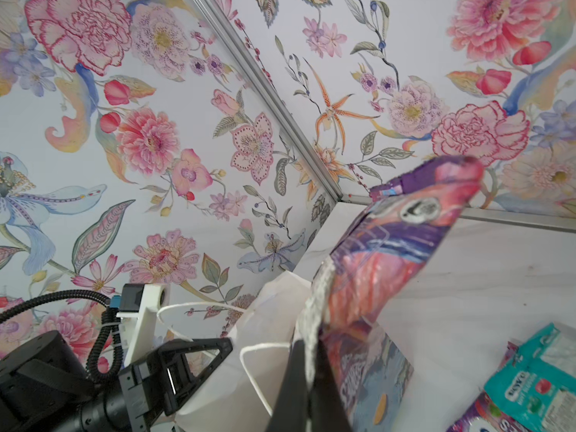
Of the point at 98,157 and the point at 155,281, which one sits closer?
the point at 98,157

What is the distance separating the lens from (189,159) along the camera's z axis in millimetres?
628

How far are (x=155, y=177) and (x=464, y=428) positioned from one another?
0.678m

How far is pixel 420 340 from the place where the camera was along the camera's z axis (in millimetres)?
445

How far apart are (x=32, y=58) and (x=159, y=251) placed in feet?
1.286

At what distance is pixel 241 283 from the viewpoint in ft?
2.460

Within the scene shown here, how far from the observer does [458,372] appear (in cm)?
38.5

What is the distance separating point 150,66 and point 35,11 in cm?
17.4

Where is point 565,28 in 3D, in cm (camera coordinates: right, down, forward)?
(33.2, -20.9, 27.6)

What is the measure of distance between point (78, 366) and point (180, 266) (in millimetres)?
346

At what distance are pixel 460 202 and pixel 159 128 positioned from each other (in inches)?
24.83

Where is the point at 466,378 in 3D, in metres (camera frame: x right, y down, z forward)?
(0.268, 0.228, 0.375)

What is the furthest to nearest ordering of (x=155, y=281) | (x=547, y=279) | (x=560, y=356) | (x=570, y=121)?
(x=155, y=281)
(x=547, y=279)
(x=570, y=121)
(x=560, y=356)

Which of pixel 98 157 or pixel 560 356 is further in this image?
pixel 98 157

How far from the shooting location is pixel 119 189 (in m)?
0.563

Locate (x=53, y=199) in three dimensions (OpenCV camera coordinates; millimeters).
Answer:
(-431, -30, 510)

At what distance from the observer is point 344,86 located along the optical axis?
1.781 feet

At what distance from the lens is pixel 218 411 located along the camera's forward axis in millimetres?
327

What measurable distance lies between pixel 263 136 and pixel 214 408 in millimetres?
584

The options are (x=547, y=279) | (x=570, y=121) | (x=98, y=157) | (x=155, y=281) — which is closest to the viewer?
(x=570, y=121)

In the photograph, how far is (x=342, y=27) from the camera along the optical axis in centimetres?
44.8

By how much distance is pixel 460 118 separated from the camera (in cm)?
43.5
